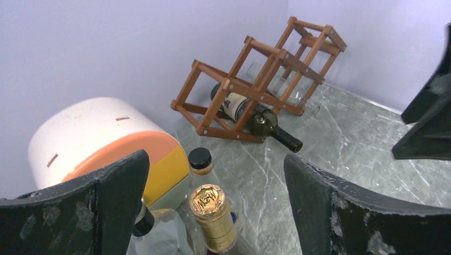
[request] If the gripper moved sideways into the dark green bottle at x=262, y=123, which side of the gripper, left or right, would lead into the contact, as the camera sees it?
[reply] right
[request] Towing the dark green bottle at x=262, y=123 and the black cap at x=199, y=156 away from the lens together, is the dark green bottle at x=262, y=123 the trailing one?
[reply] no
